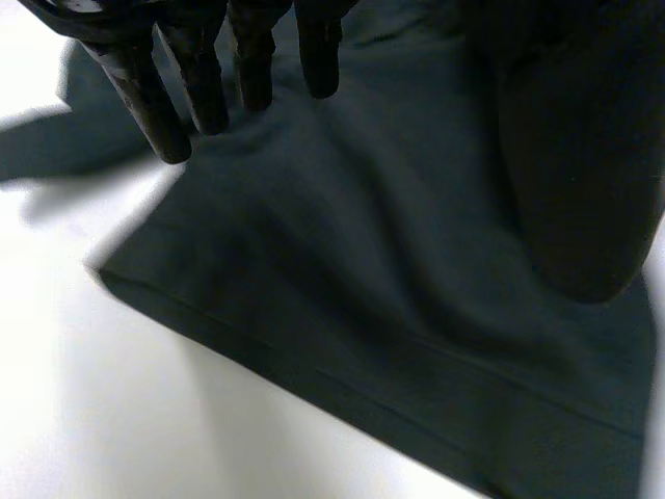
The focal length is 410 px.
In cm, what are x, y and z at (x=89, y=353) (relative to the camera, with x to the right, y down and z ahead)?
(-14.9, 6.2, 24.7)

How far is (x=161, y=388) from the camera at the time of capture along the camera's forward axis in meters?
0.239

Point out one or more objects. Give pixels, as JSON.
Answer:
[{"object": "hem", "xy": [342, 385]}]

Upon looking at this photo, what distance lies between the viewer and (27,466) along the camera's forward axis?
0.713ft

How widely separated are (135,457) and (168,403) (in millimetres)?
31

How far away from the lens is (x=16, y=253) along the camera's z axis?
10.85 inches

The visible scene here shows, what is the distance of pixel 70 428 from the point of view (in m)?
0.227

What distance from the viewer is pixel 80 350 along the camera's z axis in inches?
9.74

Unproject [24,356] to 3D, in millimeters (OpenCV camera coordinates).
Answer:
(-187, 62, 244)

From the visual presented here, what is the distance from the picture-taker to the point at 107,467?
0.219m

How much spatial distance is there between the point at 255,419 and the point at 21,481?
0.407 feet

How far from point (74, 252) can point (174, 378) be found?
0.118 metres

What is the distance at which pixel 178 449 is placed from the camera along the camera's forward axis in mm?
224

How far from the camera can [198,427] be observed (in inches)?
9.07

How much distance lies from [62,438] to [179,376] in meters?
0.067
